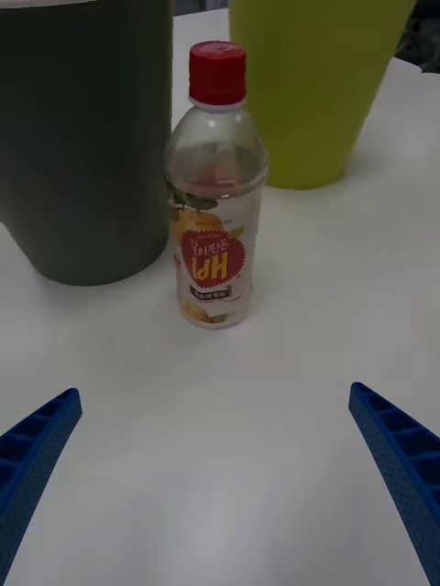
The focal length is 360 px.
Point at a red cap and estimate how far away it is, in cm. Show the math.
Pixel: (217, 74)
Endpoints: (217, 41), (217, 105)
Span in pixels = 105 - 41 = 64 px
Physical span ≈ 3.4 cm
Distance from the camera = focal length · physical span / span in pixels = 360 · 3.4 / 64 = 19.1 cm
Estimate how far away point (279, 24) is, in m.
0.322
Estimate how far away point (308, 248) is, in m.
0.386
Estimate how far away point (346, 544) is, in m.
0.215
